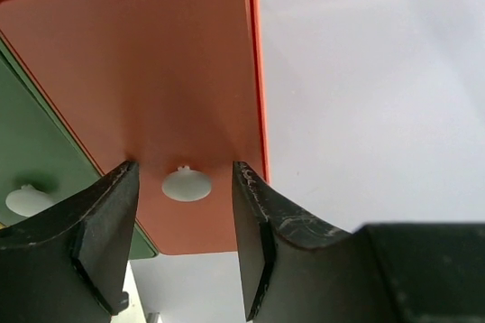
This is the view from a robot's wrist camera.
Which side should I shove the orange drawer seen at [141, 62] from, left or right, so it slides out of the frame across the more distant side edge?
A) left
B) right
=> A)
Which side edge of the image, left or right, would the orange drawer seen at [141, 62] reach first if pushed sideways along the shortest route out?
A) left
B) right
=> A)
